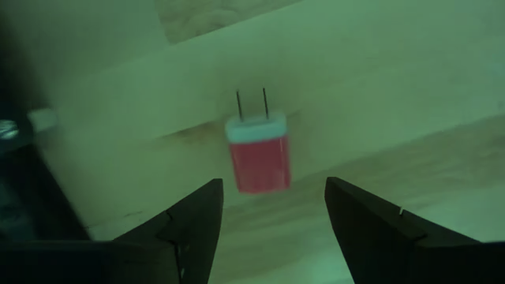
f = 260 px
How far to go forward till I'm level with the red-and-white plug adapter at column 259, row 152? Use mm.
17 millimeters

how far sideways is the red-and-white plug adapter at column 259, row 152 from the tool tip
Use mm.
Left by 8 millimeters

